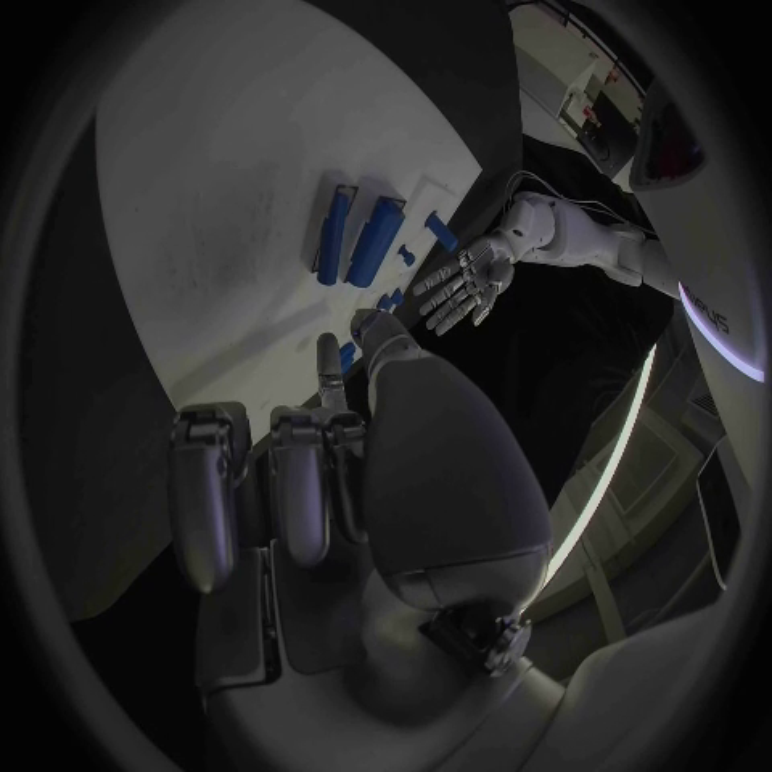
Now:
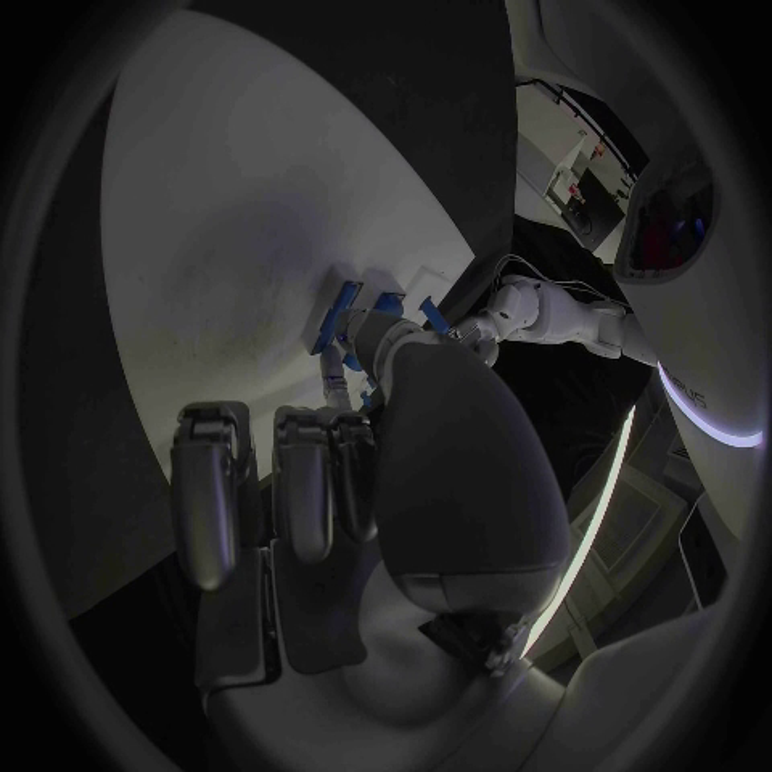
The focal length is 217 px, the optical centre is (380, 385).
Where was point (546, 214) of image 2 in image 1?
[560, 137]
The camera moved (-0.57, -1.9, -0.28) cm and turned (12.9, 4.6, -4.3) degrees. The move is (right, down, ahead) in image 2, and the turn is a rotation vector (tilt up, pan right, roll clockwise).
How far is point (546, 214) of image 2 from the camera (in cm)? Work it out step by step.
Same point in image 1: (560, 137)
Lens distortion: too large to triangulate
Estimated depth ≈ 102.6 cm
